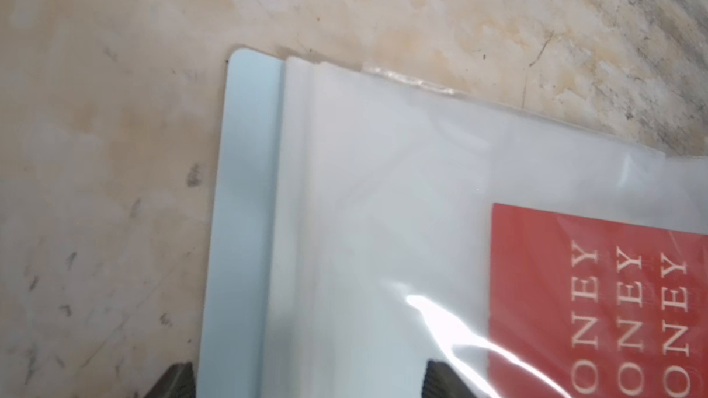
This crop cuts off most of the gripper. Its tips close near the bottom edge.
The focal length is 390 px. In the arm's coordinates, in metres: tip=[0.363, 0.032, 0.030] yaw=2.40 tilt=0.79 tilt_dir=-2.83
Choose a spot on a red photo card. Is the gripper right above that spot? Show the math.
Red photo card: pixel (638, 321)
Spot straight below the gripper: (281, 365)
Gap right in the image ≈ 0.137 m
Gap up in the image ≈ 0.005 m
Image right, in the arm's axes = (cos(yaw), sin(yaw)) = (cos(2.40), sin(2.40)) = (-0.737, 0.675)
Image up, in the arm's axes = (-sin(yaw), cos(yaw)) = (-0.675, -0.737)
Move = gap right × image right + gap up × image up = 0.137 × (-0.737, 0.675) + 0.005 × (-0.675, -0.737) = (-0.104, 0.089) m
Target = tip + move = (0.363, 0.032) + (-0.104, 0.089) = (0.259, 0.121) m
Length of the move = √((-0.104)² + 0.089²) = 0.137 m
Lined up (within 0.02 m)? 0.137 ≥ 0.02, so no
